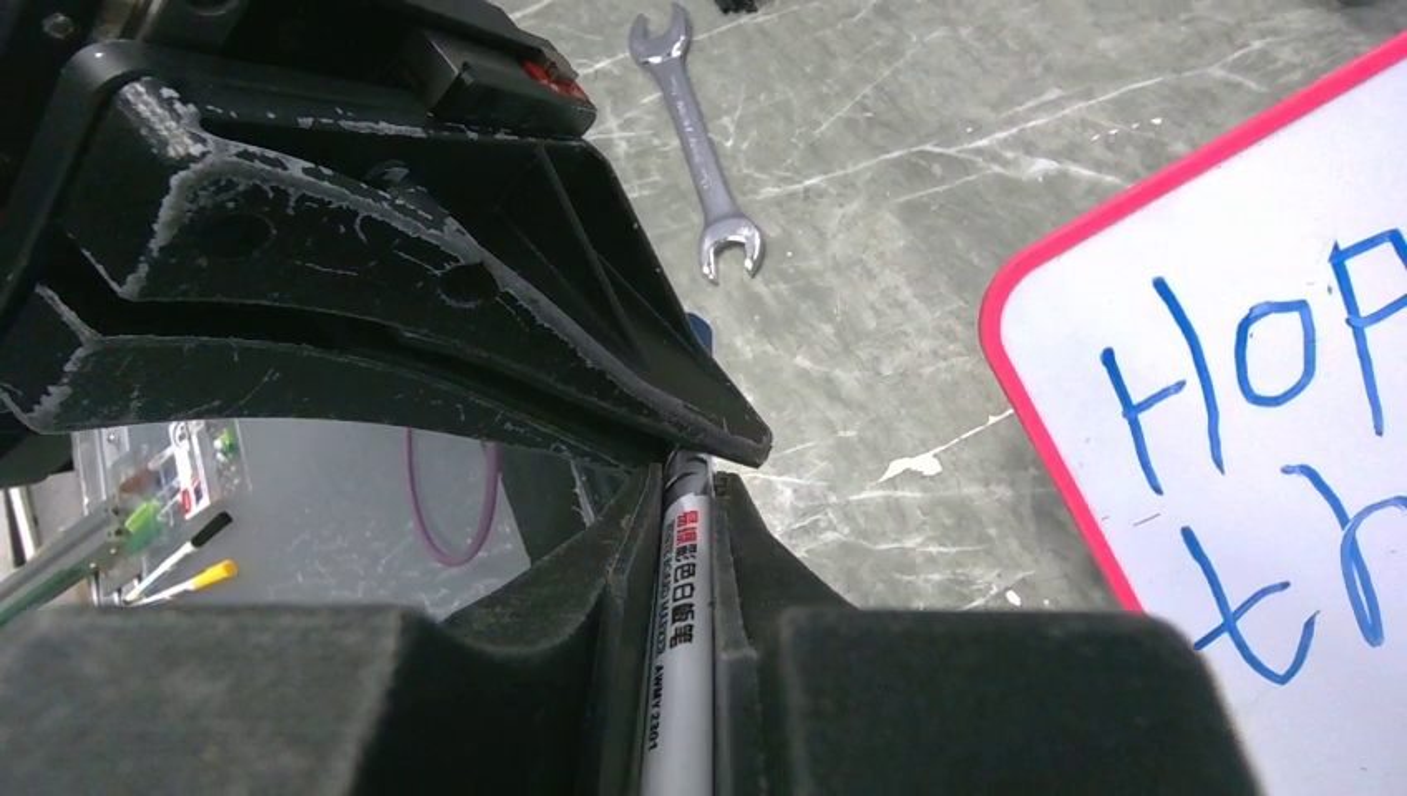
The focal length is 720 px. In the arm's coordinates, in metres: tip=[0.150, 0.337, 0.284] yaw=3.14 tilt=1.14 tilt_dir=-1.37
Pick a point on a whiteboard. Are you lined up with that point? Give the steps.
Whiteboard: at (1193, 324)
Where the gripper would land if it went straight down: (907, 533)
Offset right in the image ≈ 0.116 m
Offset up in the image ≈ 0.055 m
Image right, in the arm's axes = (cos(yaw), sin(yaw)) = (cos(3.14), sin(3.14)) = (-1.000, 0.002)
Image up, in the arm's axes = (-sin(yaw), cos(yaw)) = (-0.002, -1.000)
Move = offset right × image right + offset up × image up = 0.116 × (-1.000, 0.002) + 0.055 × (-0.002, -1.000) = (-0.116, -0.055) m
New position = tip + move = (0.150, 0.337) + (-0.116, -0.055) = (0.034, 0.282) m
Distance to move = √((-0.116)² + (-0.055)²) = 0.128 m
Lined up (within 0.02 m)? 0.128 ≥ 0.02, so no
